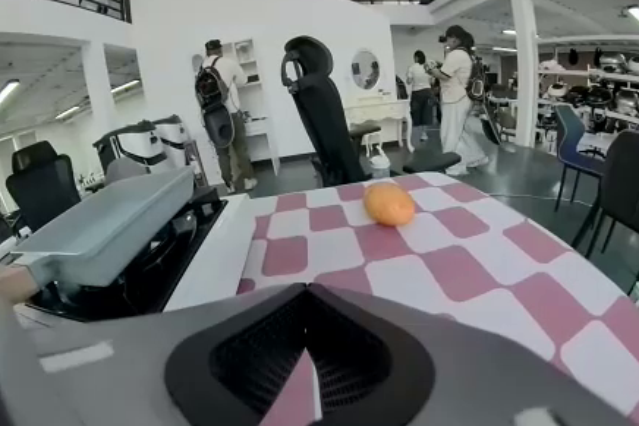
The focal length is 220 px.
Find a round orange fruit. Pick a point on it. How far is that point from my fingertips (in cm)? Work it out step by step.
Where the fingertips would meet: at (296, 285), depth ≈ 10.7 cm
Round orange fruit: at (390, 204), depth ≈ 30.6 cm
Ahead = object depth - fingertip depth = 30.6 - 10.7 = 19.9 cm
Right of the fingertips ≈ 12.2 cm
Down from the fingertips ≈ -2.0 cm
Distance = √(ahead² + right² + down²) = √(19.9² + 12.2² + (-2.0)²) = 23.4 cm
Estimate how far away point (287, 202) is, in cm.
47.9
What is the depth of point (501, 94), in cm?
475.0
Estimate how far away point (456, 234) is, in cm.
27.8
